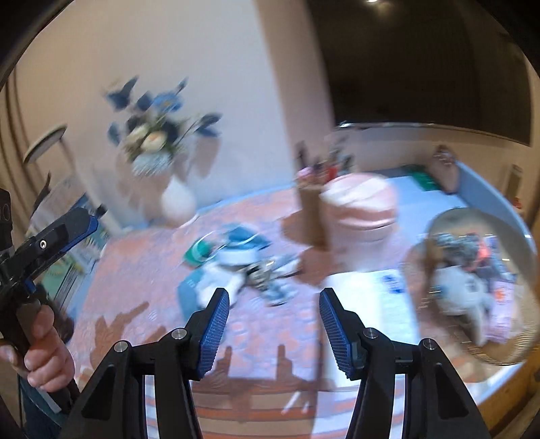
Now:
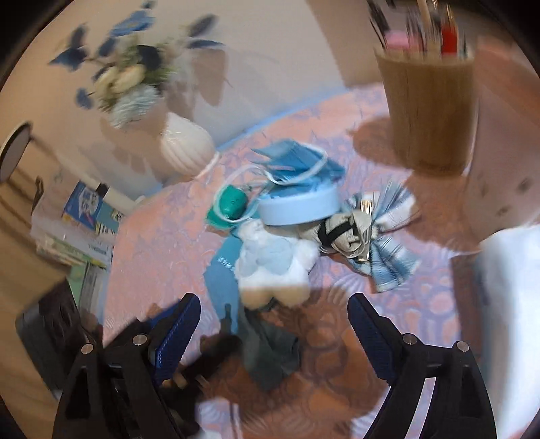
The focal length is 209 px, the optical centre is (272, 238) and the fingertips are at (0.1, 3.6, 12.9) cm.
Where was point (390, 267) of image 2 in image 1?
[278, 293]
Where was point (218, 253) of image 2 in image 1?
[188, 278]
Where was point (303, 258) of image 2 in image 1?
[234, 283]
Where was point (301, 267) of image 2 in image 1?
[232, 287]
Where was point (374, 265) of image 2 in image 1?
[270, 292]
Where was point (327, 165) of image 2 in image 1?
[258, 238]
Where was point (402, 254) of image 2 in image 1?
[286, 287]
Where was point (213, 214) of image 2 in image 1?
[188, 255]
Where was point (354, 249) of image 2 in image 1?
[259, 282]
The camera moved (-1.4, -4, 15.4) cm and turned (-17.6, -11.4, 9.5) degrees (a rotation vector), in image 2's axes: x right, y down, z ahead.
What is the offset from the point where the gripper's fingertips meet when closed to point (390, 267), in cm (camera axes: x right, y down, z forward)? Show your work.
In image 1: (278, 293)
Lens distortion: too large to triangulate
Depth by eye ≈ 13.0 cm
Right of the camera ≈ 8.4 cm
Down from the camera ≈ 2.0 cm
Offset = (right, down, depth) − fingertips = (8.4, 2.0, 13.0) − (0.1, 3.6, 12.9) = (8.3, -1.6, 0.1) cm
Would the fingertips close on that exact spot? no
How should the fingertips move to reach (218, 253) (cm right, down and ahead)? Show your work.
In image 1: (188, 278)
Lens distortion: too large to triangulate
Depth by eye ≈ 22.4 cm
Right of the camera = (x − centre x) × depth ÷ focal length = (218 − 272) × 22.4 ÷ 209 = -5.8 cm
Down from the camera = (y − centre y) × depth ÷ focal length = (253 − 238) × 22.4 ÷ 209 = 1.6 cm
Offset = (right, down, depth) − fingertips = (-5.8, 1.6, 22.4) − (0.1, 3.6, 12.9) = (-5.9, -2.0, 9.5) cm
Would the fingertips close on that exact spot? no
